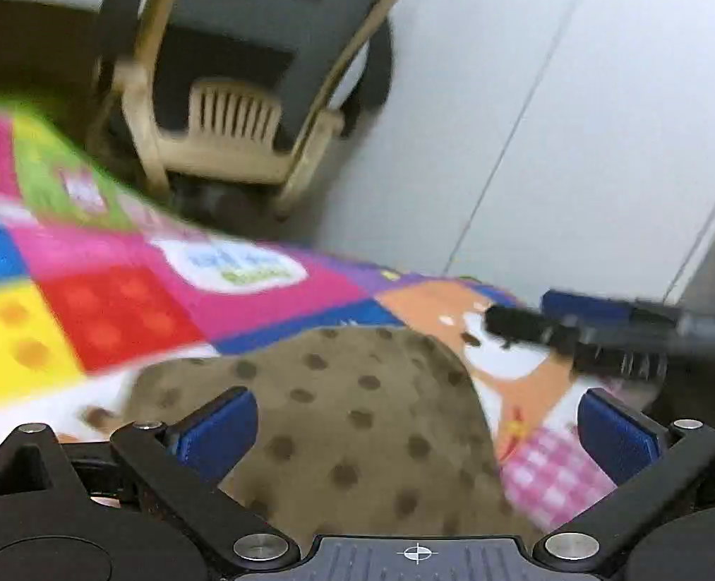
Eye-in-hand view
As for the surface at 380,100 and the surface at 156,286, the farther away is the surface at 380,100.
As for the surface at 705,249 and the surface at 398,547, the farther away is the surface at 705,249.
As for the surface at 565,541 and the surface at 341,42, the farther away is the surface at 341,42.
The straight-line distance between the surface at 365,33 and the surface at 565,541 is 104.3 centimetres.
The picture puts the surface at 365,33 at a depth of 95.3 centimetres.
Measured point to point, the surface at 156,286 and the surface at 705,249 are 64.7 centimetres apart.
